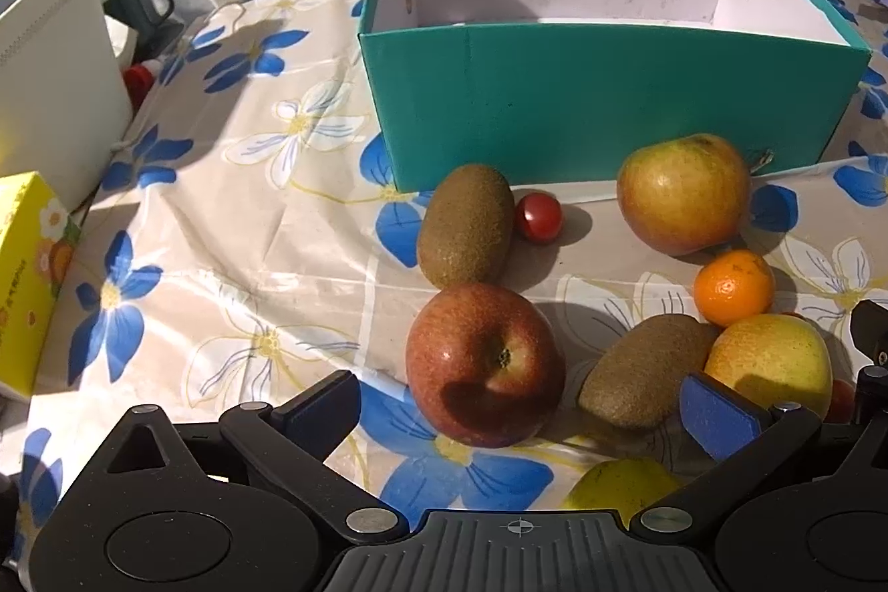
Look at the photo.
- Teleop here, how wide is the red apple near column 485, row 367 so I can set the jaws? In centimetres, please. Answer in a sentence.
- The red apple near column 485, row 367 is roughly 5.9 centimetres across.
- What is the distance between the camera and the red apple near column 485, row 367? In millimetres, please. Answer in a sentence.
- Looking through the camera, the red apple near column 485, row 367 is about 181 millimetres away.
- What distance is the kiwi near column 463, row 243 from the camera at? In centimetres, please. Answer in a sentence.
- The range from the camera to the kiwi near column 463, row 243 is 23.1 centimetres.
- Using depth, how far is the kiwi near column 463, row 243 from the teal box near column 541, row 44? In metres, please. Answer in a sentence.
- The teal box near column 541, row 44 lies at a distance from the kiwi near column 463, row 243 of about 0.099 metres.
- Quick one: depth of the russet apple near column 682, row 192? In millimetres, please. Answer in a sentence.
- From the lens, the russet apple near column 682, row 192 is about 222 millimetres away.
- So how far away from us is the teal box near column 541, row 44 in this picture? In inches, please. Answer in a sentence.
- The teal box near column 541, row 44 is at a depth of 8.4 inches.
